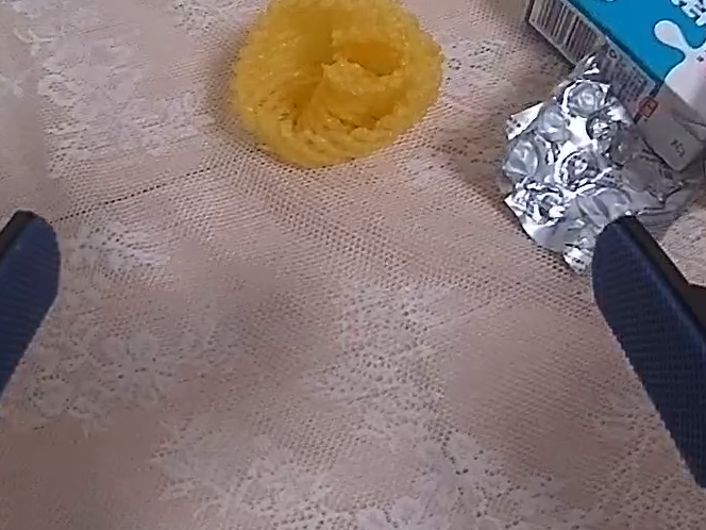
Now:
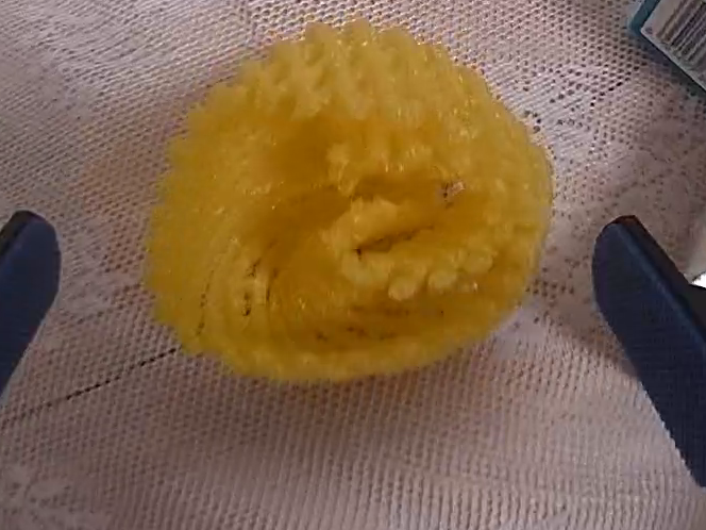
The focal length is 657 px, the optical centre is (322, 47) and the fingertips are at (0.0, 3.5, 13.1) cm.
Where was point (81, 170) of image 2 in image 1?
[192, 61]
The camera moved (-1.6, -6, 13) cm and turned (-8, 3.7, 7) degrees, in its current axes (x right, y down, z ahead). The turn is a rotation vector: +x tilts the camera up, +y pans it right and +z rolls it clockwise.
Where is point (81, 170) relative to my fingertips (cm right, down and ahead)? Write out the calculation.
Same point in image 1: (192, 61)
Lens distortion: large, but it mostly cancels out here
Without the rotation = (192, 61) rotated by (8, -3.7, -7) degrees = (144, -13)
Parallax in y = -13 − 170 = -183 px
Pixels from centre = -13 − 47 = -60 px
Depth = (focal length × move down − pixels from centre × move ahead) ÷ parallax = (657 × (-6) − (-60) × 13) ÷ (-183) = (-3942 − (-780)) ÷ (-183) = -3162 ÷ (-183) = 17.3 cm
Right of the camera ≈ -6.8 cm
Down from the camera ≈ 3.4 cm
From the fingertips = (right, down, depth) − fingertips = (-6.8, 3.4, 17.3) − (0.0, 3.5, 13.1) = (-6.8, -0.1, 4.2) cm
Between the fingers? no
